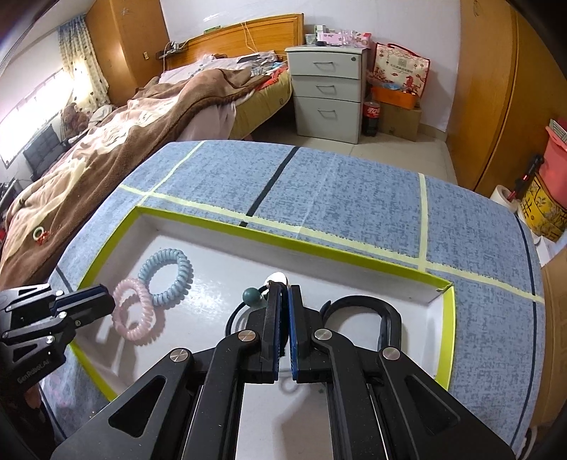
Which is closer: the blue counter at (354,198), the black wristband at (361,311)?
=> The black wristband.
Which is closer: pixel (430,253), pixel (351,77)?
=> Pixel (430,253).
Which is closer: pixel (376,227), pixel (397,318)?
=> Pixel (397,318).
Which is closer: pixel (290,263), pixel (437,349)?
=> Pixel (437,349).
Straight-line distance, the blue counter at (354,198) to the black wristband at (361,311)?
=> About 10.6 centimeters.
